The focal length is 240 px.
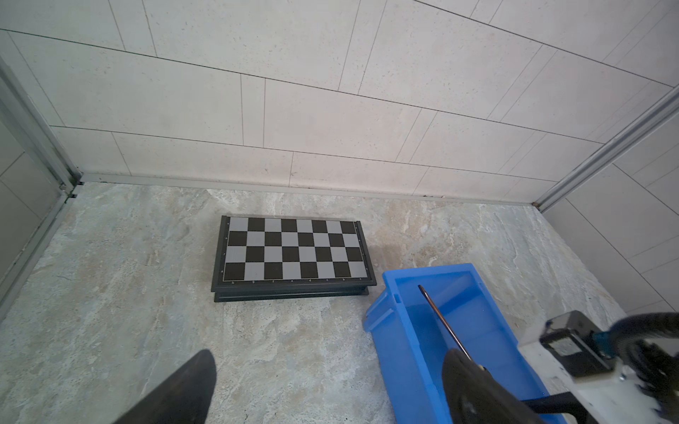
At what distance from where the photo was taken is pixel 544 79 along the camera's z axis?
0.448m

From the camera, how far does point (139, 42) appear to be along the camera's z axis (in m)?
0.317

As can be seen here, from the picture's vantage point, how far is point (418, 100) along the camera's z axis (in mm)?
438

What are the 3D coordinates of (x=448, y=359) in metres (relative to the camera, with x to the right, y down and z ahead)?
(0.044, 0.050, 0.090)

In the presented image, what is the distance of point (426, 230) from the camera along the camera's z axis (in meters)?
0.530

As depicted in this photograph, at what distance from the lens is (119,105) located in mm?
369

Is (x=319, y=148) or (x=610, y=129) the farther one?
(x=610, y=129)

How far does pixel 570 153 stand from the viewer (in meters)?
0.607

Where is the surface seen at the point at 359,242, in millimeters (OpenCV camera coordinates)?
(48, 40, 419)

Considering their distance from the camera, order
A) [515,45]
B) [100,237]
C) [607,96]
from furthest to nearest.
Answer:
[607,96] → [515,45] → [100,237]

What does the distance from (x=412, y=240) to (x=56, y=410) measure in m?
0.542

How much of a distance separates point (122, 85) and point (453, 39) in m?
0.508

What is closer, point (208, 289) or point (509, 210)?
point (208, 289)

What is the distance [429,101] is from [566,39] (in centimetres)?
23.0

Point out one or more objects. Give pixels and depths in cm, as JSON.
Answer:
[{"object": "checkerboard", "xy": [294, 249], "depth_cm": 38.1}]

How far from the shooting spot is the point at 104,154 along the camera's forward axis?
0.424 meters

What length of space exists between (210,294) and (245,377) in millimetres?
119

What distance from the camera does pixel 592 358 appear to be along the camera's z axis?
0.161 meters
